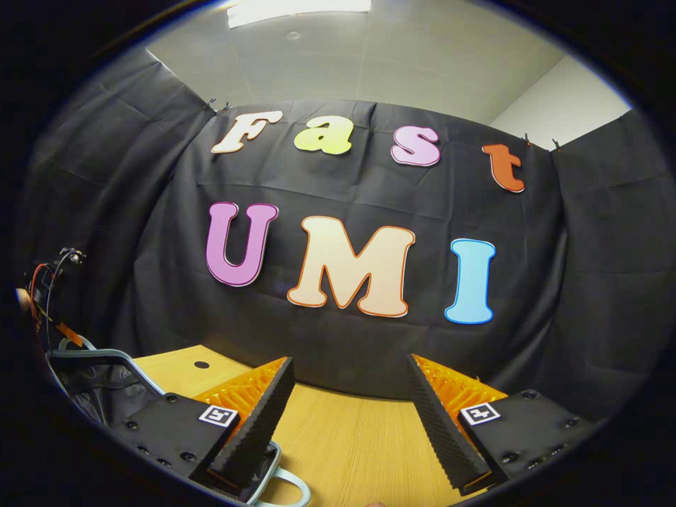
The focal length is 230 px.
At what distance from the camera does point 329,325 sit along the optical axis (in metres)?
0.64

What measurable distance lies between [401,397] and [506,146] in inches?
50.38

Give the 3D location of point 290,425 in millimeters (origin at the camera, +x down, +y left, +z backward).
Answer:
(481, 128, -394)

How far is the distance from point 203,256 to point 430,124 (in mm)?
1107

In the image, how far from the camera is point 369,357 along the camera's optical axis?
1.995 ft

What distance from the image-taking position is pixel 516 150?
2.376ft

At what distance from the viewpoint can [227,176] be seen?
0.76m

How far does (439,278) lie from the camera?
650 millimetres

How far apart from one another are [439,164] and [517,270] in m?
0.54

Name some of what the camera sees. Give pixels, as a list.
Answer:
- rectangular light fixture (299, 6)
- light wooden table (351, 436)
- white panelled ceiling (359, 63)
- plain white wall (556, 98)

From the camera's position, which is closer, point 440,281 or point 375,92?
point 440,281

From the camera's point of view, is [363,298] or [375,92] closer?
[363,298]

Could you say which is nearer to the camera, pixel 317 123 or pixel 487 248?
pixel 487 248

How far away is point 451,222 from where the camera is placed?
2.267ft

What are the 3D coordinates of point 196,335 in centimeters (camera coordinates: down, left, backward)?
(33.7, 53.2, -66.5)

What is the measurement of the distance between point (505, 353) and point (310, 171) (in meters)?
1.05

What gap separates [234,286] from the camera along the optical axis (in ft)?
2.16

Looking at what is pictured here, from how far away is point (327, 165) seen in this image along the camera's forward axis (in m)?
0.77
